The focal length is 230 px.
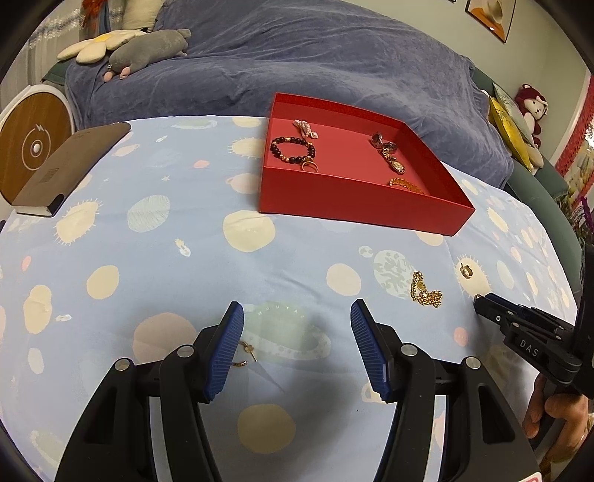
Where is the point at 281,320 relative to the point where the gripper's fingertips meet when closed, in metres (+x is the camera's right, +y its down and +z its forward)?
(-0.011, 0.013, 0.020)

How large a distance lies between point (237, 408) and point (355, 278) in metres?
0.131

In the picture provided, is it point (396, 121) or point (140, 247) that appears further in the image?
point (396, 121)

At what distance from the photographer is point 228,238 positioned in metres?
0.183

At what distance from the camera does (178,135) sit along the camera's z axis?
272mm

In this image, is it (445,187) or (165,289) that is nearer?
(165,289)

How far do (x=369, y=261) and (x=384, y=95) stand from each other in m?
0.804

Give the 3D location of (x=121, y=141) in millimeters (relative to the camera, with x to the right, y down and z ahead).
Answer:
(-280, -171, 253)

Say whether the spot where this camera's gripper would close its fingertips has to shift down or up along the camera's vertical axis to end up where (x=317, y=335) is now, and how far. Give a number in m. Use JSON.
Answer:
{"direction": "down", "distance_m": 0.024}

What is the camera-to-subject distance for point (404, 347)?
0.246 feet

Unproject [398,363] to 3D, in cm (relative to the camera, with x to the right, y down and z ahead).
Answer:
(3.7, 4.2, 7.1)

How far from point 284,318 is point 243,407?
67 mm

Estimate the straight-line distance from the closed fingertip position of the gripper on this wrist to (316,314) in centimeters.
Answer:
3.2

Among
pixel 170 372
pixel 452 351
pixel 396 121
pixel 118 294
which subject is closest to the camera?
pixel 170 372

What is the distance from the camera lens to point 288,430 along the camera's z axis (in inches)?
4.17

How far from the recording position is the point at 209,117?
0.318 metres

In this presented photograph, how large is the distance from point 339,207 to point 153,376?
188 mm

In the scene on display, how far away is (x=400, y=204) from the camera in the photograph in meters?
0.202

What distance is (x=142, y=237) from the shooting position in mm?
166

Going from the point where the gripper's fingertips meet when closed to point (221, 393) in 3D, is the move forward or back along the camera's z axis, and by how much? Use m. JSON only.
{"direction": "back", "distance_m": 0.018}

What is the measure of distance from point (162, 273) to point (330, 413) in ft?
0.506

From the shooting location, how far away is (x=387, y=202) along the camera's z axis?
20.1 cm

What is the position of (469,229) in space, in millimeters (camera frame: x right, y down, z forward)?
(248, -29, 265)

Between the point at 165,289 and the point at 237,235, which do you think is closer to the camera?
the point at 165,289

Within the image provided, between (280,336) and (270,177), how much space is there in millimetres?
119

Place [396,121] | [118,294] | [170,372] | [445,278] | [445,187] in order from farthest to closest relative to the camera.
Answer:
1. [396,121]
2. [445,187]
3. [445,278]
4. [118,294]
5. [170,372]

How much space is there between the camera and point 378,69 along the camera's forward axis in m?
0.830
